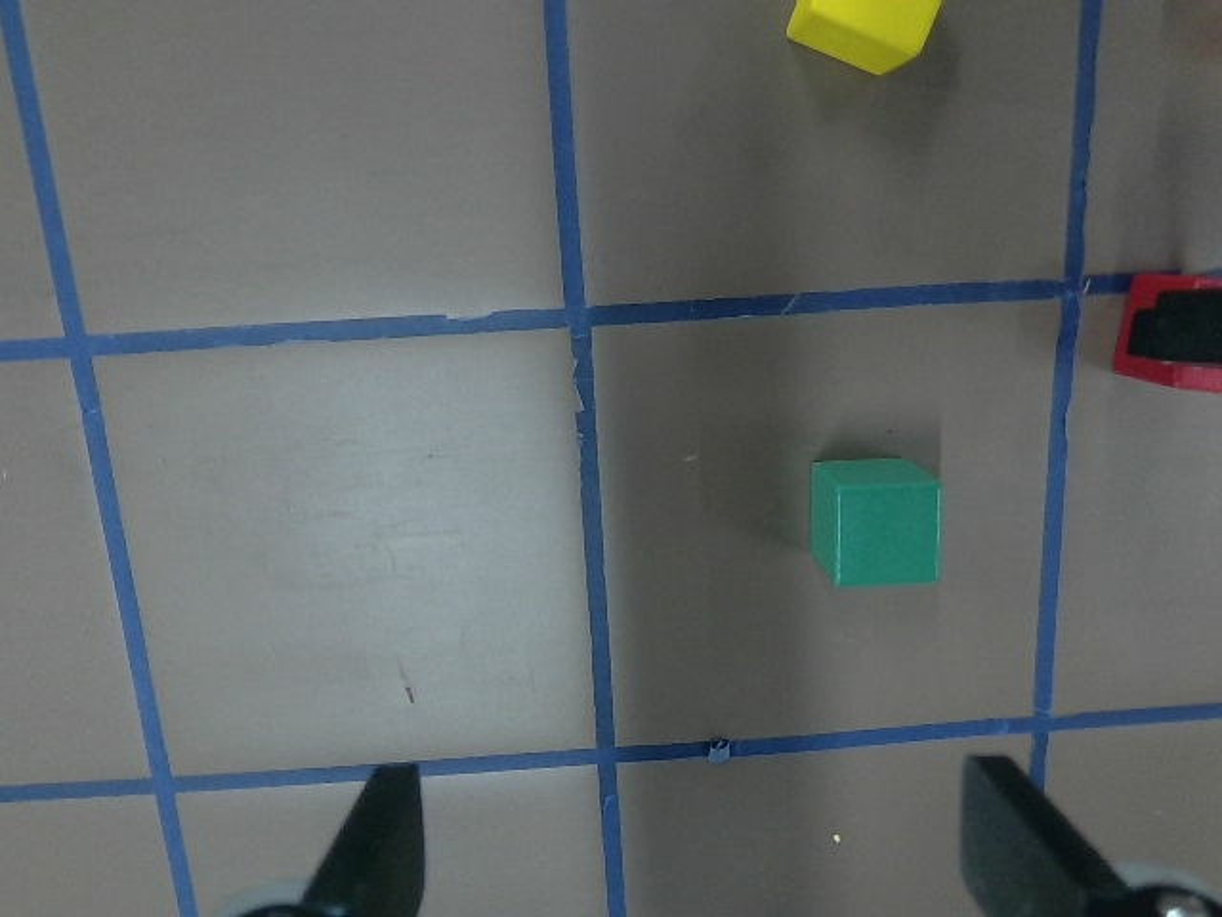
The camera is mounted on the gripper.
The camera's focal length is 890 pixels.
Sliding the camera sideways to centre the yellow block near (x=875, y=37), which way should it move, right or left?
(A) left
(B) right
B
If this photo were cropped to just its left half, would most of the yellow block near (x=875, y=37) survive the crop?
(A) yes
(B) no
B
